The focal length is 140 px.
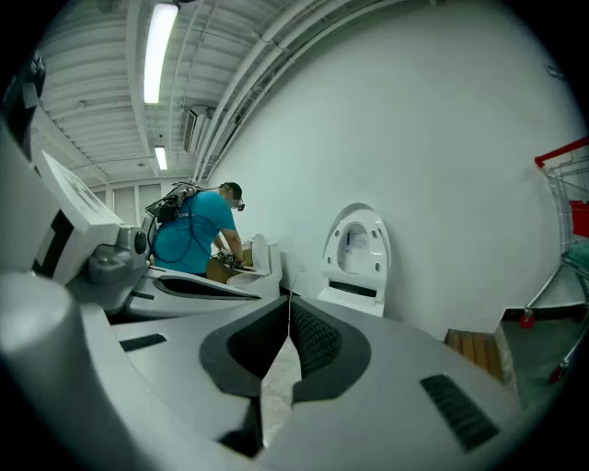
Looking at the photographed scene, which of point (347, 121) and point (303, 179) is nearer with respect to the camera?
point (347, 121)

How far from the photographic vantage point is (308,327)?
7.9 centimetres

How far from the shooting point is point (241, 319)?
6.6 centimetres

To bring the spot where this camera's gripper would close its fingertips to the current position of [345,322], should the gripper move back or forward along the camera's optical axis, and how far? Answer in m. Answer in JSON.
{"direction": "back", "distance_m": 0.042}

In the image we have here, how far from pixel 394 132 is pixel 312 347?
1.05 metres

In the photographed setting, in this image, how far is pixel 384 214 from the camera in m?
0.76

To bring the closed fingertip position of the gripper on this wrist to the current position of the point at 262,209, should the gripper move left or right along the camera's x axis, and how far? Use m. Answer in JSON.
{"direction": "left", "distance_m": 0.386}

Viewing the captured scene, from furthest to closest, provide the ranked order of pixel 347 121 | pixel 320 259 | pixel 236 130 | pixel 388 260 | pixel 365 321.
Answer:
1. pixel 236 130
2. pixel 320 259
3. pixel 347 121
4. pixel 388 260
5. pixel 365 321

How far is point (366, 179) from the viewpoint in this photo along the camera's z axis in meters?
0.82

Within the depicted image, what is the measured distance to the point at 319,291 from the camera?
124.2 cm

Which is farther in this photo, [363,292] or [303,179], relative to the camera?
[303,179]

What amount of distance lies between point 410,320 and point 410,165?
3.152 feet

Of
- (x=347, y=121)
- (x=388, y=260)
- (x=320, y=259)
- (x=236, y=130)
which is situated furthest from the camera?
(x=236, y=130)

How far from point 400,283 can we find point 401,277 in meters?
0.04

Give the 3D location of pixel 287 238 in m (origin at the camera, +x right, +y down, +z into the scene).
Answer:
(-0.053, 0.086, 1.498)

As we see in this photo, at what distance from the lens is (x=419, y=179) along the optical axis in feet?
1.92

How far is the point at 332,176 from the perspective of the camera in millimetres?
1005

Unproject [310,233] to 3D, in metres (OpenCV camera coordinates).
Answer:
(0.163, 0.022, 1.244)

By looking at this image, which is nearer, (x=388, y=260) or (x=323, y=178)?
(x=388, y=260)

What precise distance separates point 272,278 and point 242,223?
52.11 inches

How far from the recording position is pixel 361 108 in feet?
2.41

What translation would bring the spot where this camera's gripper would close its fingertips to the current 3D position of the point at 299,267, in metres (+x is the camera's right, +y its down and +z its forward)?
(0.079, 0.322, 1.298)

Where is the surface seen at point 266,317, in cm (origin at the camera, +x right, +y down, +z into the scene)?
(-1.6, 5.4, 7.8)

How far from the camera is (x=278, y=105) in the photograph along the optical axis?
1355mm

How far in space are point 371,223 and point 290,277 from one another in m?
1.07

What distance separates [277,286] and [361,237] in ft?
3.40

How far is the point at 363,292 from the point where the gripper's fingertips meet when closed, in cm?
79.3
